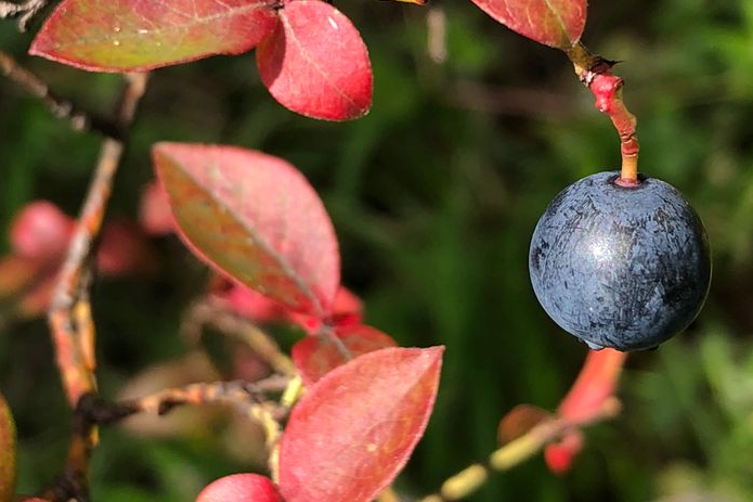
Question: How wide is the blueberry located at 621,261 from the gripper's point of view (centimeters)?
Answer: 1.0

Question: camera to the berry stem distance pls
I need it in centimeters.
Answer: 9.1

